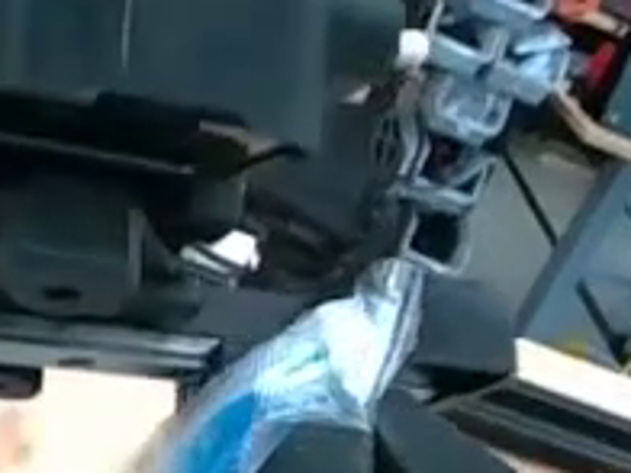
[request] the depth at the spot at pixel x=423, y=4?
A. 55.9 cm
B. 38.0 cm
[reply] A.
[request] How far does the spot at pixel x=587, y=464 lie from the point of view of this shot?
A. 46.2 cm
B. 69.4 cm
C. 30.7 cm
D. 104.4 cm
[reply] B.
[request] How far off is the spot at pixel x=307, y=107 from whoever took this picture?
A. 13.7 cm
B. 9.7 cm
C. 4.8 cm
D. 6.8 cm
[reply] A.
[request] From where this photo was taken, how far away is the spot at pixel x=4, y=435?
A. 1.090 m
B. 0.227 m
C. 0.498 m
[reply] C.
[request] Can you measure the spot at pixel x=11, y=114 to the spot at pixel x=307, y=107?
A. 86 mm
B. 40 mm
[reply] B.
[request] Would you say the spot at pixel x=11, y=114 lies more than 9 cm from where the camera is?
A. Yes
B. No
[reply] A.
